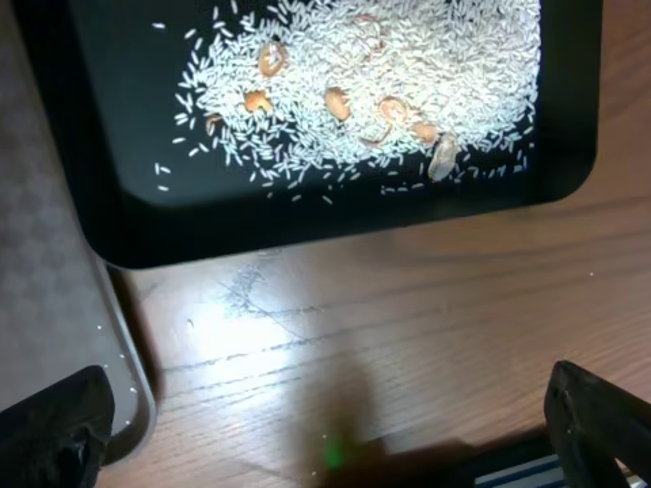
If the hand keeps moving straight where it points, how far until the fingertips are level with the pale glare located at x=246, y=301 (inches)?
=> 6.7in.
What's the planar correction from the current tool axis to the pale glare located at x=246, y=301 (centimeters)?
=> Left by 4.9cm / down by 8.2cm.
